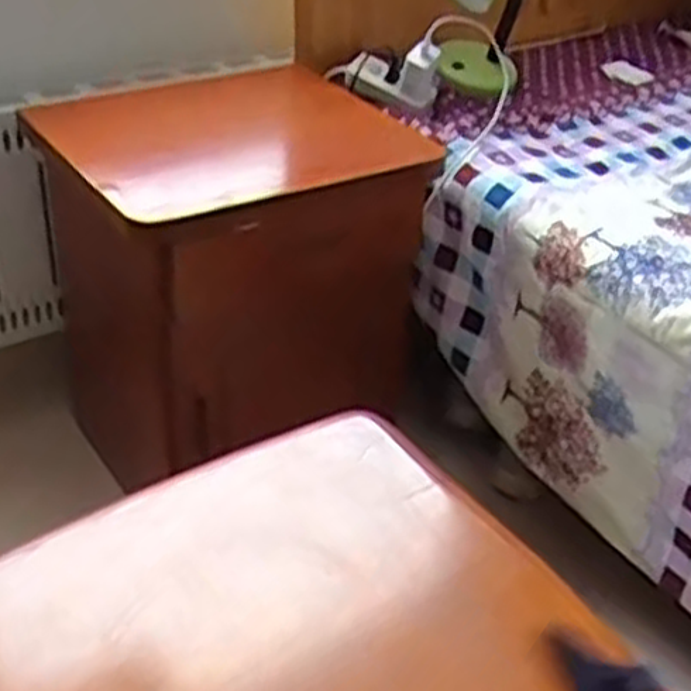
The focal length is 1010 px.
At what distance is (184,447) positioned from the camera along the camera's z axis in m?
1.165

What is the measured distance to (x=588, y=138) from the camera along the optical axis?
134.4cm

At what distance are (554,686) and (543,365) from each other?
62.3 centimetres

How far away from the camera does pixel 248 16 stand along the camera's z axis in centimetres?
138.1

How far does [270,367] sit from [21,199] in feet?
1.332

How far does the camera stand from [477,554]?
0.695m

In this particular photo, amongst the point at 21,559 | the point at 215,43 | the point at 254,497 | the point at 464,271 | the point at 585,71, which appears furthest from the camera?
the point at 585,71

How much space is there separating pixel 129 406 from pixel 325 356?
24.2 centimetres

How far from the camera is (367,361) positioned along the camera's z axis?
4.172ft

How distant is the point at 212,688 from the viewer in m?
0.613

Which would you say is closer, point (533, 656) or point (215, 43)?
point (533, 656)

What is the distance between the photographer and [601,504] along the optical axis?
117.0 cm

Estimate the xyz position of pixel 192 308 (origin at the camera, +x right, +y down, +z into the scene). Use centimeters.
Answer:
(-16.0, -3.9, 106.1)

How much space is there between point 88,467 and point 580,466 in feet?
2.645

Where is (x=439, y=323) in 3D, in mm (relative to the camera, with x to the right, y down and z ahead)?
(122, -29, 1312)

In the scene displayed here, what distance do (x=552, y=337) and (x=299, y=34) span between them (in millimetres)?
573

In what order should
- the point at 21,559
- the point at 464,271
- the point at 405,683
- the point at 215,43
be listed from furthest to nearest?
1. the point at 215,43
2. the point at 464,271
3. the point at 21,559
4. the point at 405,683

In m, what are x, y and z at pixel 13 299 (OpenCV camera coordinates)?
(-0.444, -0.061, 1.357)

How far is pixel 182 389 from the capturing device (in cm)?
113.4

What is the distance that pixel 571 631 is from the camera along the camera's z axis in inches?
25.31

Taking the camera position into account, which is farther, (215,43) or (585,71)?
(585,71)

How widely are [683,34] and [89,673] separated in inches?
59.06

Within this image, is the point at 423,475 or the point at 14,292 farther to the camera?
the point at 14,292
